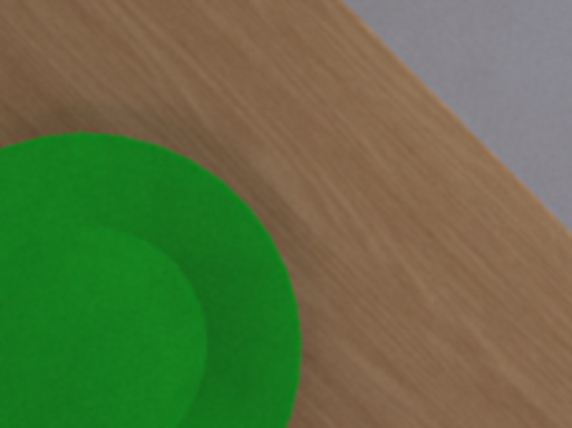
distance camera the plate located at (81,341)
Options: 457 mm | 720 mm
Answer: 457 mm
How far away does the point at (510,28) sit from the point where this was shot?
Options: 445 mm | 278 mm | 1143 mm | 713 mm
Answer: 1143 mm
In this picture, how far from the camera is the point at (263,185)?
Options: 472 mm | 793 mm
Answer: 472 mm
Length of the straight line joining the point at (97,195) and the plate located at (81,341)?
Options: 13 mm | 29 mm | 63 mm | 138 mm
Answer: 63 mm
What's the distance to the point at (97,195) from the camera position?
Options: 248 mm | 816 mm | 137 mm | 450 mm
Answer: 450 mm
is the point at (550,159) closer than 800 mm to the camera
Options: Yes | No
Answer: No
